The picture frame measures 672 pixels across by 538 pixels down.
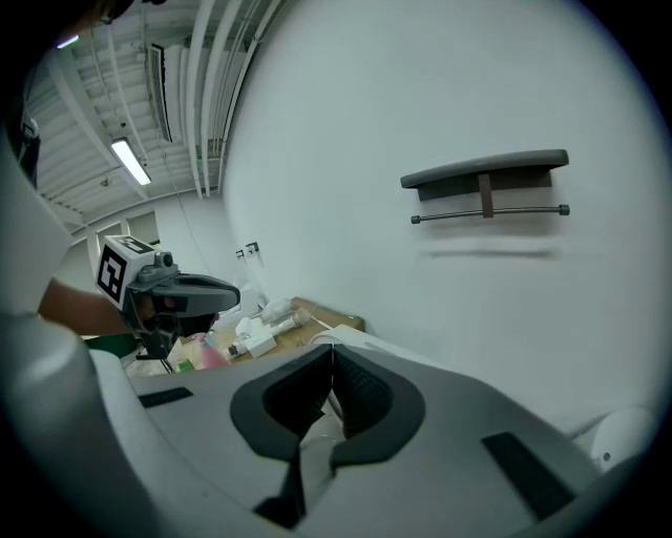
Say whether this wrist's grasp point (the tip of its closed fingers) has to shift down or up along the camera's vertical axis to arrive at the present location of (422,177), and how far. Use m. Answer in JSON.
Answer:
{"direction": "up", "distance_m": 0.213}

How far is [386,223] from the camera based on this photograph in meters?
0.426

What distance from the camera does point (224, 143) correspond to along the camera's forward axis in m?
1.472

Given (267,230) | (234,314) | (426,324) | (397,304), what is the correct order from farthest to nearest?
(234,314)
(267,230)
(397,304)
(426,324)

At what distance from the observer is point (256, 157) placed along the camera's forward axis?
97.6 cm

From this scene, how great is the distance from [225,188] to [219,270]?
1.796 m

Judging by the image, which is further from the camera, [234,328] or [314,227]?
[234,328]

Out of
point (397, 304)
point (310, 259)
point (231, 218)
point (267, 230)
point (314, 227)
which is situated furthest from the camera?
point (231, 218)

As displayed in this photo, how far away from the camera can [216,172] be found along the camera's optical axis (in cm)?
254.7

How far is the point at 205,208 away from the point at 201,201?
0.675 feet

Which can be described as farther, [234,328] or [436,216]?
[234,328]

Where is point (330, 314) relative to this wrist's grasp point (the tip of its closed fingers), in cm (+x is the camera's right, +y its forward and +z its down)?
(-1.9, 63.3, 17.4)

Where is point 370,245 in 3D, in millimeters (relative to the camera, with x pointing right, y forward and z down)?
(109, 497, -69)

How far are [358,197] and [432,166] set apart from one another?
0.756ft

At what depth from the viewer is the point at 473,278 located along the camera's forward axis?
296 millimetres

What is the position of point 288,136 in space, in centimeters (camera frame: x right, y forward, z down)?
(-23.0, 62.3, -63.4)

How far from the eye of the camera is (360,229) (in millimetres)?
505

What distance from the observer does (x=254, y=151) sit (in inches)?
38.50

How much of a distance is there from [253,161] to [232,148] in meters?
0.992

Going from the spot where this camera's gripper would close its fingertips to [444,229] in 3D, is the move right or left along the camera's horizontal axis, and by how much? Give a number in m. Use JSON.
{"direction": "right", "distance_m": 0.256}

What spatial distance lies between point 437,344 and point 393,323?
0.527 feet

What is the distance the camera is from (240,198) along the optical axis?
1621 mm

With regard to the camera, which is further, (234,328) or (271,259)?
(271,259)

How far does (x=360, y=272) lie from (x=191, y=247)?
3.938 m

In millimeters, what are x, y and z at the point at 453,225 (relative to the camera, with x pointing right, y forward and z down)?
(260, 300, -93)

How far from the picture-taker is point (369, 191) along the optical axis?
434 millimetres

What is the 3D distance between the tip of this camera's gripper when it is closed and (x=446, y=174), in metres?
0.301
